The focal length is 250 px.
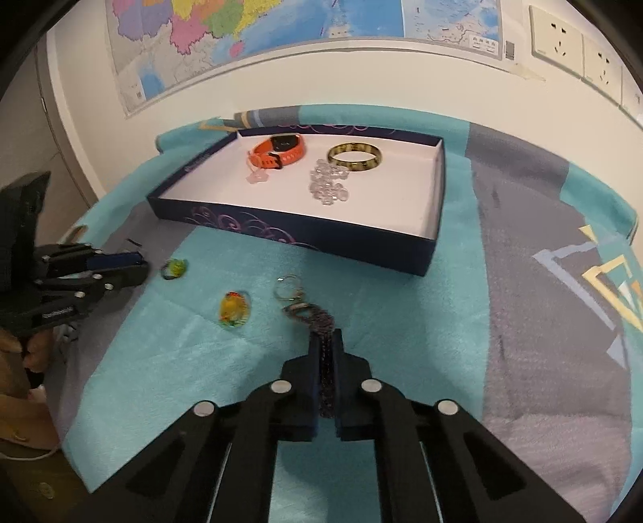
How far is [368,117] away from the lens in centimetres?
29.2

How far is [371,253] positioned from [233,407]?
0.117m

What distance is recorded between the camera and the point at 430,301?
0.449ft

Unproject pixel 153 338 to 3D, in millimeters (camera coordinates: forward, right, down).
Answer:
(142, -121, 43)

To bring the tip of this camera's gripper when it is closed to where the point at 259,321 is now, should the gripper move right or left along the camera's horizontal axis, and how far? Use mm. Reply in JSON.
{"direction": "left", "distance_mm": 40}

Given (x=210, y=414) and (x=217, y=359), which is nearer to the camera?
(x=210, y=414)

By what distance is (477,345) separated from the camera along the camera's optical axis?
115 mm

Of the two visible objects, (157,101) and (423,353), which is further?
(157,101)

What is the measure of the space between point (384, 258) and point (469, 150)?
0.255 m

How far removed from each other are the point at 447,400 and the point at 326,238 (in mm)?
120

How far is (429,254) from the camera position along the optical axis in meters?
0.133

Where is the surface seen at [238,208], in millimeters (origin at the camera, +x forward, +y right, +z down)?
(169, -63, -52)

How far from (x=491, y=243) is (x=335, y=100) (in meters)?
0.306

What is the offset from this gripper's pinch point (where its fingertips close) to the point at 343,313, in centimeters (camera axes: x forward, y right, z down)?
(1.1, 1.0, -1.6)

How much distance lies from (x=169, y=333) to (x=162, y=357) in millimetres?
18

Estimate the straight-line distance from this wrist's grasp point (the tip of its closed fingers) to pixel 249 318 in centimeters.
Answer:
5.0

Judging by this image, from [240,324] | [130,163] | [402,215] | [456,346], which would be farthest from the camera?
[130,163]

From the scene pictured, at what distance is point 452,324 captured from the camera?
12.6 centimetres

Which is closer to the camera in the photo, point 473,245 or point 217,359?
point 217,359

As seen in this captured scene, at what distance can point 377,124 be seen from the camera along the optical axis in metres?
0.294

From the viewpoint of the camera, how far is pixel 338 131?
0.268 meters

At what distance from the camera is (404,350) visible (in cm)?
12.1

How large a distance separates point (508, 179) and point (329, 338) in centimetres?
27.2

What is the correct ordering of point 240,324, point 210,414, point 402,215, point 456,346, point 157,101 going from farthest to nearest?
point 157,101
point 402,215
point 240,324
point 456,346
point 210,414

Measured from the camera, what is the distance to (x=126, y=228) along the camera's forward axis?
0.245m

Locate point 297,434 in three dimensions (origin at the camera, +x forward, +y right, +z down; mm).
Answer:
(65, -8, 48)

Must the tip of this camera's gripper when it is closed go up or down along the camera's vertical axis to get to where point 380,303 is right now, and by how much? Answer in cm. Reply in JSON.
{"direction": "up", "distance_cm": 2.2}
